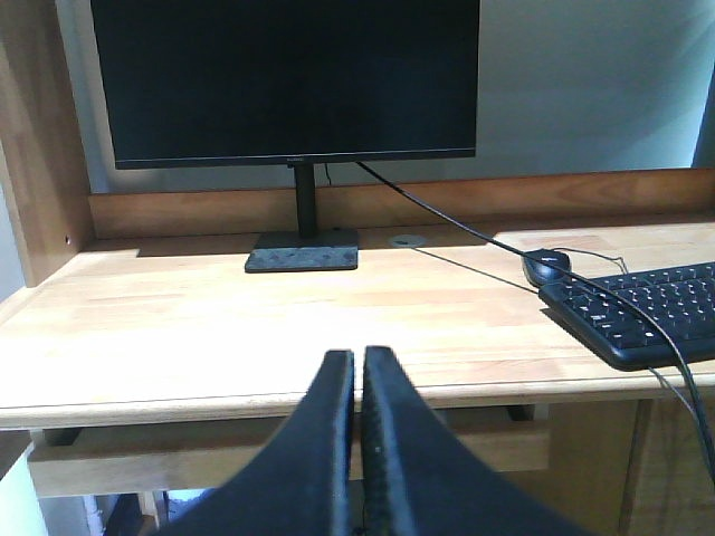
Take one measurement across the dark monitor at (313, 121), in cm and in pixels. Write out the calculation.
True span ≈ 53.1 cm
Opposite edges: (108, 121), (476, 121)
Span in the image = 476 - 108 = 368 px
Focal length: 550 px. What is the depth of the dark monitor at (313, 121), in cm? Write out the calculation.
Distance from the camera = focal length * true span / span in the image = 550 * 53.1 / 368 = 79.4 cm
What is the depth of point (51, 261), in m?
0.843
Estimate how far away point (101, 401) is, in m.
0.529
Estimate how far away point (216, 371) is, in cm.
57.3
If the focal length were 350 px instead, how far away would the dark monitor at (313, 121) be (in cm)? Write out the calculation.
Distance from the camera = focal length * true span / span in the image = 350 * 53.1 / 368 = 50.5 cm
